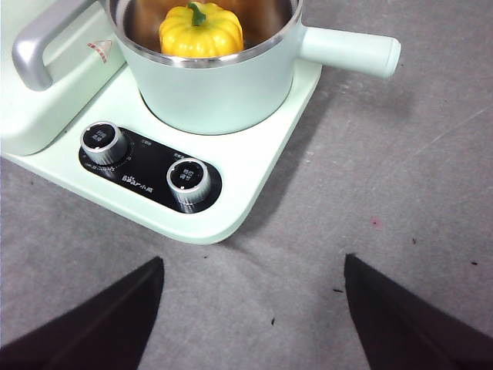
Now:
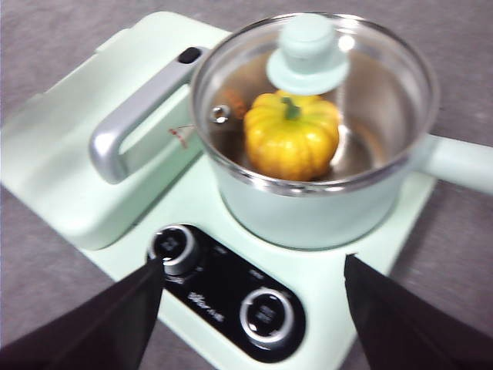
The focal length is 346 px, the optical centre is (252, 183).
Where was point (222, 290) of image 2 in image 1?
[151, 170]
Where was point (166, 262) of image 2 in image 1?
[97, 150]
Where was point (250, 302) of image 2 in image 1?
[174, 169]
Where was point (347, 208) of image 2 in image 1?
[241, 82]
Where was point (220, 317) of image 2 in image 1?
[150, 189]
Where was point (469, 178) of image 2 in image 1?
[330, 55]
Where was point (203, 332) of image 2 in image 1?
[138, 201]
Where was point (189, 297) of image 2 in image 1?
[123, 179]
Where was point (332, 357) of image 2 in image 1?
[242, 202]
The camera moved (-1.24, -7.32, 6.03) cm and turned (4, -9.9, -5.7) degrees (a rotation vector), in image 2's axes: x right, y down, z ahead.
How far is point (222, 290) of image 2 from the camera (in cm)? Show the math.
In image 1: (151, 170)
Lens distortion: small
With the camera's turn undone = (151, 170) rotated by (-4, 9.9, 5.7) degrees = (214, 188)
Shift in y = 188 - 290 = -102 px
Pixels from centre = 188 - 183 = 5 px
Depth = (focal length * move down - pixels from centre * move ahead) / shift = (346 * (-7.32) - 5 * 6.03) / (-102) = (-2532.72 - 30.15) / (-102) = -2562.87 / (-102) = 25.1 cm
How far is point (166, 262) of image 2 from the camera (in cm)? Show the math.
In image 1: (97, 150)
Lens distortion: small
With the camera's turn undone = (97, 150) rotated by (-4, 9.9, 5.7) degrees = (167, 164)
Shift in y = 164 - 262 = -98 px
Pixels from centre = 164 - 183 = -19 px
Depth = (focal length * move down - pixels from centre * move ahead) / shift = (346 * (-7.32) - (-19) * 6.03) / (-98) = (-2532.72 - (-114.57)) / (-98) = -2418.15 / (-98) = 24.7 cm
